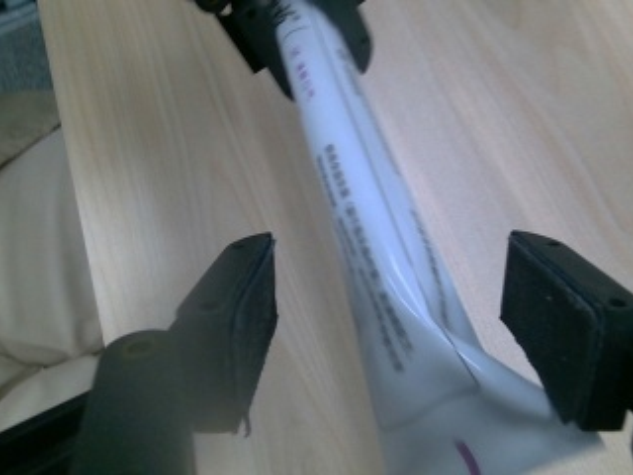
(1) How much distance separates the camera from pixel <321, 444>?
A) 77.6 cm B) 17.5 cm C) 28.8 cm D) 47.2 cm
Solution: B
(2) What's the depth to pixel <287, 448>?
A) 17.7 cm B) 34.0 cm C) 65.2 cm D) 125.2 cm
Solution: A
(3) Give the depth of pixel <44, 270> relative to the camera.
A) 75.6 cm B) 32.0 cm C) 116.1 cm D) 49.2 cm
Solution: B
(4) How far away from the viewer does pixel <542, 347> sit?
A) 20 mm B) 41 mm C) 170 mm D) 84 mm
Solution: D
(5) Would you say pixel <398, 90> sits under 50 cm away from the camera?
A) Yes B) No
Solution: A
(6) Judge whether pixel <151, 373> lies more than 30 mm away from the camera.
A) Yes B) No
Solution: A
